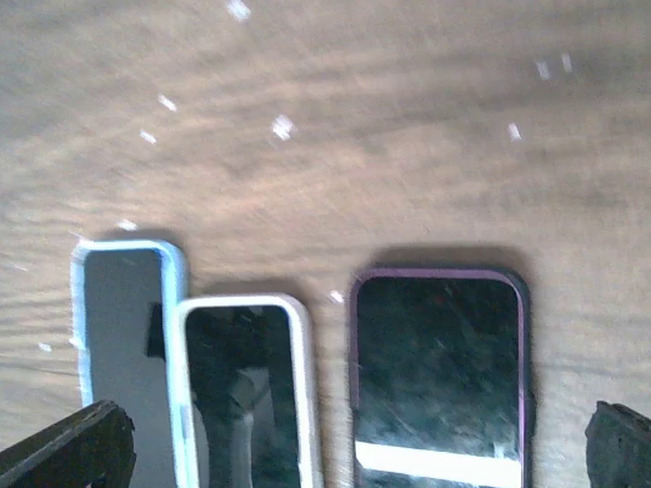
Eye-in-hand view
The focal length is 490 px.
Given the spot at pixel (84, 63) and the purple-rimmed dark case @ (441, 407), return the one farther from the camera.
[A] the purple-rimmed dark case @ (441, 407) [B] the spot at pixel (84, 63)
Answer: [B]
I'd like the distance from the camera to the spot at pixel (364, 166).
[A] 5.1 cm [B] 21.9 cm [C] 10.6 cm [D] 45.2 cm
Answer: [B]
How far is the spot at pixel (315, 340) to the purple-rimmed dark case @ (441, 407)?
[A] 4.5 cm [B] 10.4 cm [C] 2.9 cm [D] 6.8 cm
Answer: [D]
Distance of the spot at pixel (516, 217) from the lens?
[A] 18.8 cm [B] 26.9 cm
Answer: [A]
